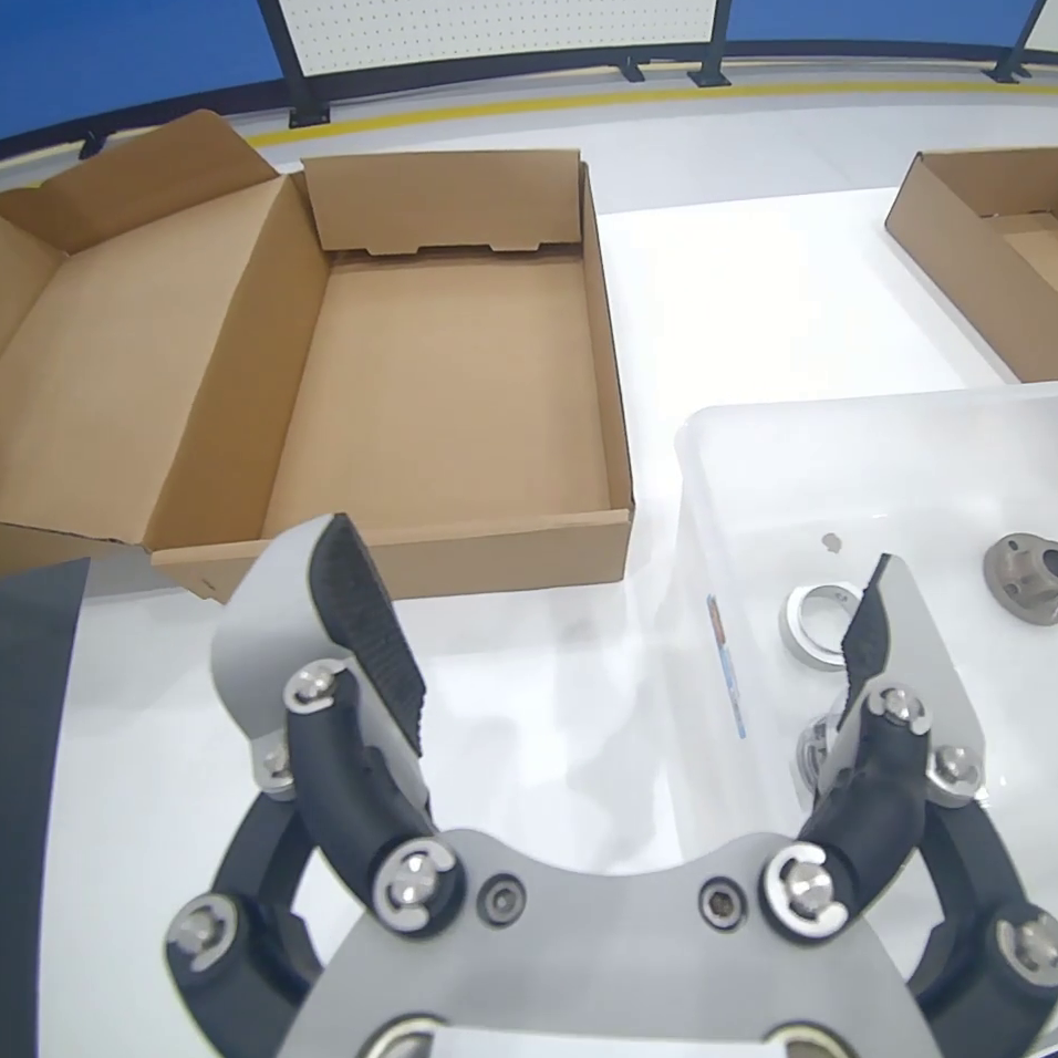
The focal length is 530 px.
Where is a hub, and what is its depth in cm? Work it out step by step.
Position in the image: (1025, 574)
Edges: (1021, 621), (1044, 539)
Size in pixels = √((1044 - 1021)² + (621 - 539)²) = 85 px
Actual size ≈ 4.6 cm
Depth = focal length × actual size / size in pixels = 530 × 4.6 / 85 = 28.7 cm
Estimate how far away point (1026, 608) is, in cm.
27.8
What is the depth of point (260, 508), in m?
0.30
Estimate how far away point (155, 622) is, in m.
0.27
